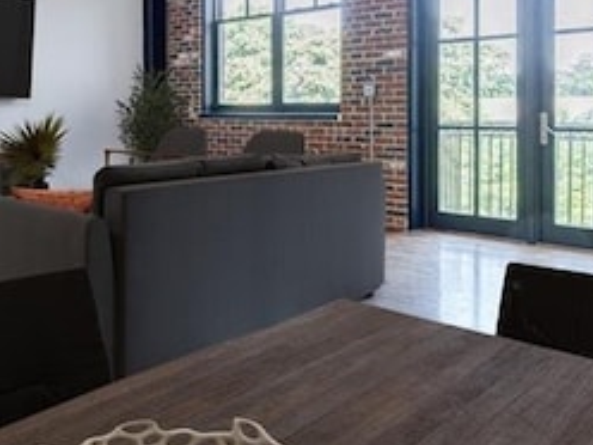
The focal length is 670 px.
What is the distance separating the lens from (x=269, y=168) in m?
3.24

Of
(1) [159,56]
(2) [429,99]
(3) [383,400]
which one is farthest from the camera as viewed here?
(1) [159,56]

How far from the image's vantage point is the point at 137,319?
2.50 meters

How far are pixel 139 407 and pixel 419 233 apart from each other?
488 cm

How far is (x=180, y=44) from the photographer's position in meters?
7.07

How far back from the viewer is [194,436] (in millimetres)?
747

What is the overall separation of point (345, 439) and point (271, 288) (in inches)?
86.1

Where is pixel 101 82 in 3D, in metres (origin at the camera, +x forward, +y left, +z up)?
(6.82, 2.09, 1.50)

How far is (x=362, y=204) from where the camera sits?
370cm

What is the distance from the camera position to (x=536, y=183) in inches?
208

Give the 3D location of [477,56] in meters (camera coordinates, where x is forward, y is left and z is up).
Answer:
(5.45, -1.38, 1.34)

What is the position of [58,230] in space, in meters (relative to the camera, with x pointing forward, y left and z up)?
(2.47, 0.91, -0.03)

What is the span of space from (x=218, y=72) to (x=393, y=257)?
124 inches

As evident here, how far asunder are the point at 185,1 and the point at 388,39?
2.50 m

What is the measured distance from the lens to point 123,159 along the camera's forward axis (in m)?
7.23

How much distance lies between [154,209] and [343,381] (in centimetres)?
157

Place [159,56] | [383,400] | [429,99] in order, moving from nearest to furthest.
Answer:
[383,400] < [429,99] < [159,56]

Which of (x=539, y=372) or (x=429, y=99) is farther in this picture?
(x=429, y=99)

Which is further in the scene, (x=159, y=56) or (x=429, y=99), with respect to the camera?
(x=159, y=56)

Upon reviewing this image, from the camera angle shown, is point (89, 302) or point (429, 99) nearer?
point (89, 302)

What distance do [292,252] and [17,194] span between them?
1377mm

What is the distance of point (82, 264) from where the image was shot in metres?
2.34

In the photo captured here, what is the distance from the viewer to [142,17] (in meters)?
7.16
